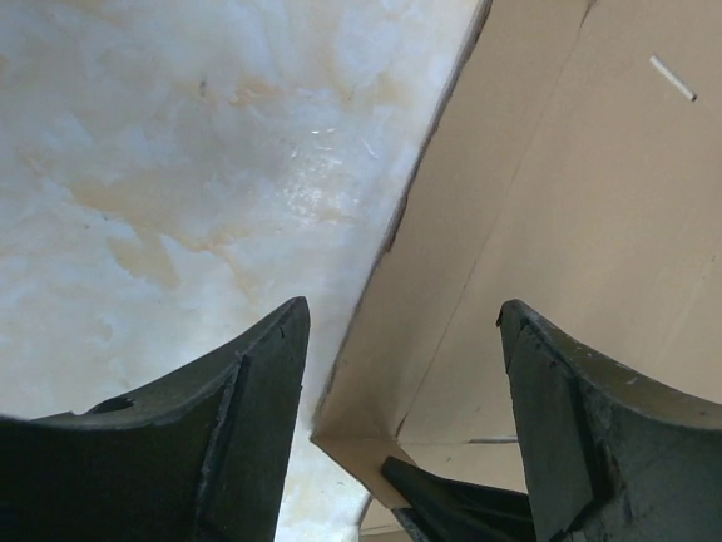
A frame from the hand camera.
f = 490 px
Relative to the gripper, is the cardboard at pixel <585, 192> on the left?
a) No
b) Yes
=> a
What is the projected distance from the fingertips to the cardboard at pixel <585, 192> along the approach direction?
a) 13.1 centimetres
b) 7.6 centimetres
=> a
